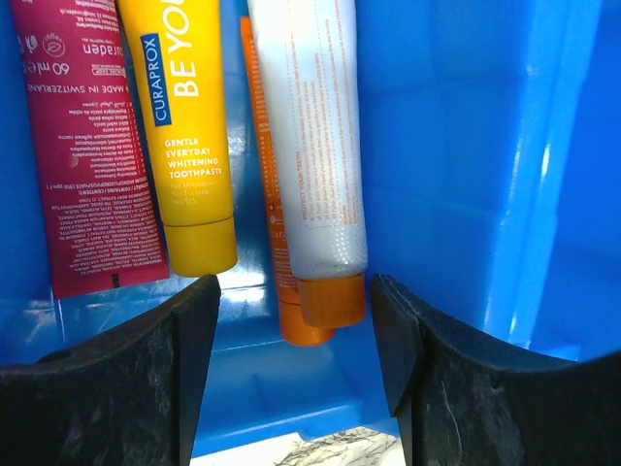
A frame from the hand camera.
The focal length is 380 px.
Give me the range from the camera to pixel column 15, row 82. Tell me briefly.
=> Close to 0.123 m.
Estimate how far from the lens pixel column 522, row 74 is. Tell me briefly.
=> Pixel column 522, row 74 sits about 0.095 m away.
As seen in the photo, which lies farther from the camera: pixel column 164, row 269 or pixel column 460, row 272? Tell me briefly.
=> Pixel column 164, row 269 is further away.
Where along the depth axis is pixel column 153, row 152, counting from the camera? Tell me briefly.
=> The depth is 0.145 m.
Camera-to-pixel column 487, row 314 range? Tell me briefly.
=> About 0.110 m from the camera.
